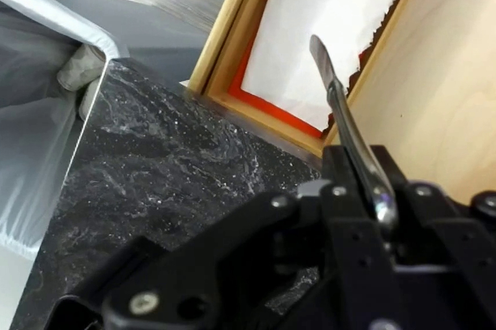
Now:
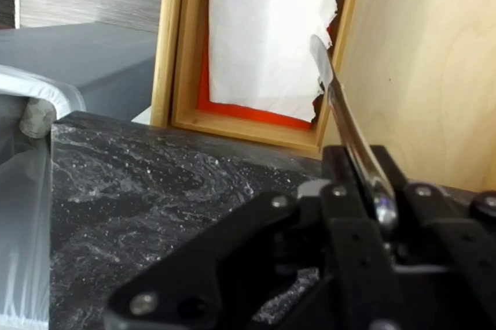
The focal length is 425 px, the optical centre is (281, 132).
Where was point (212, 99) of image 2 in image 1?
[243, 88]
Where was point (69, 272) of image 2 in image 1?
[79, 191]
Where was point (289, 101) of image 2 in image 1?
[309, 108]
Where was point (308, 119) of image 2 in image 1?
[321, 129]
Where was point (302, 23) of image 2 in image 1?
[339, 45]
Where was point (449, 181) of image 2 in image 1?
hidden
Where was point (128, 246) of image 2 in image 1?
[137, 183]
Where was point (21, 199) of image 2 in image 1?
[40, 137]
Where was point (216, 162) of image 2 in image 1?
[235, 130]
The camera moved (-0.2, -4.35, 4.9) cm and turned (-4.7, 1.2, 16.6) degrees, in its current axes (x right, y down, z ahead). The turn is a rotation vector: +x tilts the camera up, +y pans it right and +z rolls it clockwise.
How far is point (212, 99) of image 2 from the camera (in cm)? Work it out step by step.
Same point in image 1: (243, 88)
Lens distortion: small
Without the rotation = (243, 88) rotated by (4.7, -1.2, -16.6) degrees = (217, 67)
Shift in y = 67 - 99 = -32 px
Pixels from centre = 67 - 132 = -65 px
Depth = (focal length × move down - pixels from centre × move ahead) / shift = (425 × (-4.35) - (-65) × 4.9) / (-32) = (-1848.75 - (-318.5)) / (-32) = -1530.25 / (-32) = 47.8 cm
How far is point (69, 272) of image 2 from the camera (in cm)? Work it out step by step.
Same point in image 1: (79, 191)
Lens distortion: small
Without the rotation = (79, 191) rotated by (4.7, -1.2, -16.6) degrees = (91, 213)
Shift in y = 213 - 272 = -59 px
Pixels from centre = 213 - 132 = 81 px
Depth = (focal length × move down - pixels from centre × move ahead) / shift = (425 × (-4.35) - 81 × 4.9) / (-59) = (-1848.75 - 396.9) / (-59) = -2245.65 / (-59) = 38.1 cm
